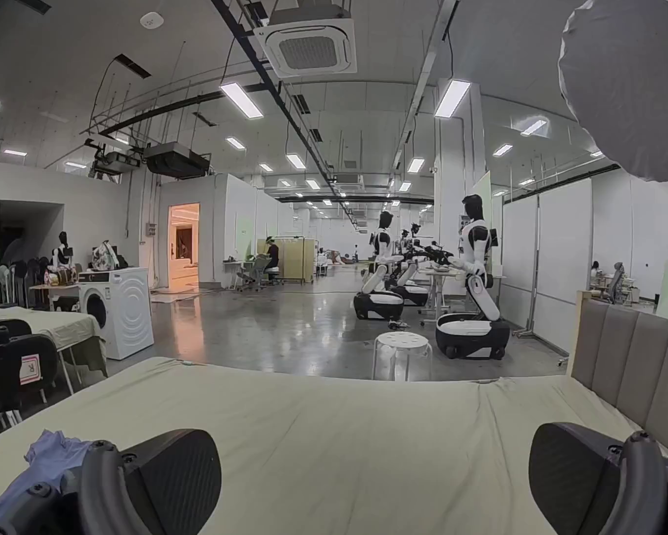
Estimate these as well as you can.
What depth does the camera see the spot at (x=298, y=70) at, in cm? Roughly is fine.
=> Approx. 306cm.
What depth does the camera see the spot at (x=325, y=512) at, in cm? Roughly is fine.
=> Approx. 39cm.
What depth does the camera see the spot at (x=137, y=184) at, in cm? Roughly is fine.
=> Approx. 651cm.
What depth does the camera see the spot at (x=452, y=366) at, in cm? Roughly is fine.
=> Approx. 221cm.
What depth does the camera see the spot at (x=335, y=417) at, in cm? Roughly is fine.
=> Approx. 76cm.
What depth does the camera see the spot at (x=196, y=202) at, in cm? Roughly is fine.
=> Approx. 729cm.
